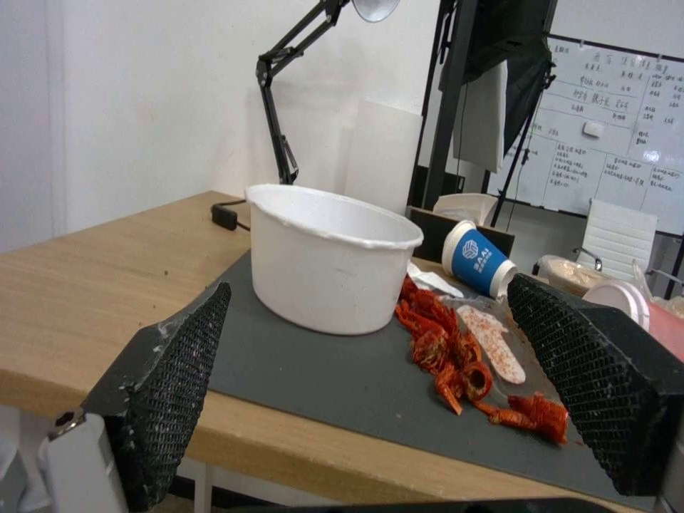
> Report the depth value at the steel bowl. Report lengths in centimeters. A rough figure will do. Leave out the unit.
Not in this picture.
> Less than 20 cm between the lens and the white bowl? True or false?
False.
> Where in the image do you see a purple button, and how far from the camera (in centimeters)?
Not found.
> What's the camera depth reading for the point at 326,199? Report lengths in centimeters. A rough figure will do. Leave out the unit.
52
